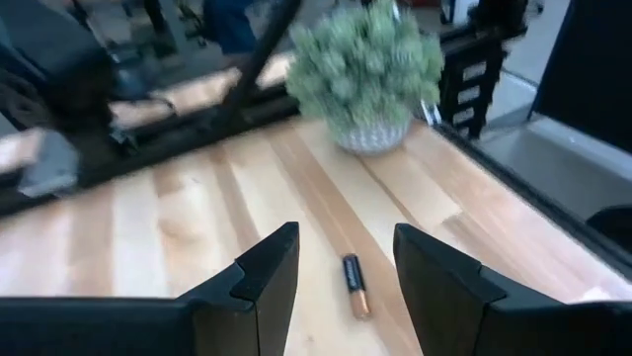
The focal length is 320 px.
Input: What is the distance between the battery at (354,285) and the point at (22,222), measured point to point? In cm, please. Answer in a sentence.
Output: I'd say 36.3cm.
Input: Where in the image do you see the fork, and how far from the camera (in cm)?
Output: No fork in view, so I can't say.
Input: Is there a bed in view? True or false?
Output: false
